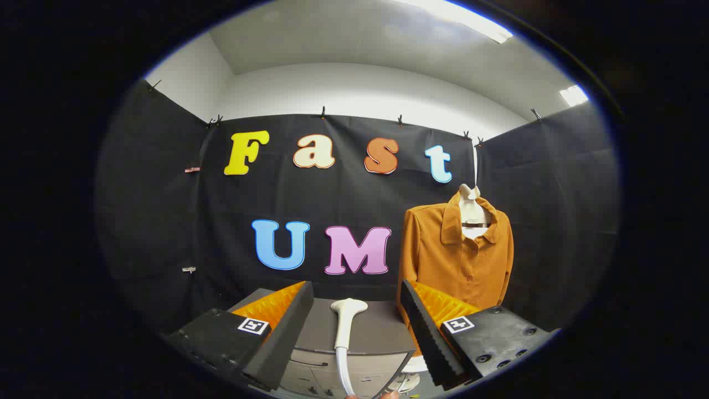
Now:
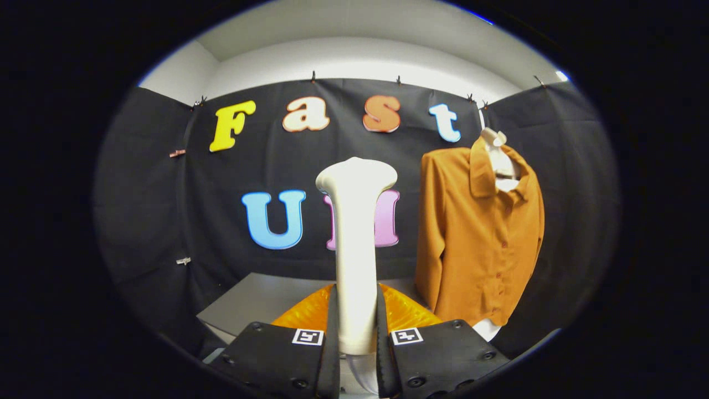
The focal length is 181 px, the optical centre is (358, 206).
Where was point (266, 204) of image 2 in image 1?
[274, 231]
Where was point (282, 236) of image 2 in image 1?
[285, 260]
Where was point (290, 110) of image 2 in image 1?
[300, 145]
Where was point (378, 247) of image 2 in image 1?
[369, 275]
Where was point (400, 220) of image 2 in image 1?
[389, 254]
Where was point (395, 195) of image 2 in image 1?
[387, 231]
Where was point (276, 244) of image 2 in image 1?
[280, 265]
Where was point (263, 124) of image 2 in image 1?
[275, 156]
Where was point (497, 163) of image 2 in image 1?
[468, 214]
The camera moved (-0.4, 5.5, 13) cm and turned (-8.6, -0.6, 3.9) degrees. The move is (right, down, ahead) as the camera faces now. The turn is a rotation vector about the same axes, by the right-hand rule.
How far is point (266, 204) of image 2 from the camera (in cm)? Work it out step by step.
Same point in image 1: (274, 231)
Lens distortion: too large to triangulate
Depth ≈ 79.4 cm
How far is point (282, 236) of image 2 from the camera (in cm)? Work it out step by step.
Same point in image 1: (285, 260)
Lens distortion: too large to triangulate
Depth ≈ 82.0 cm
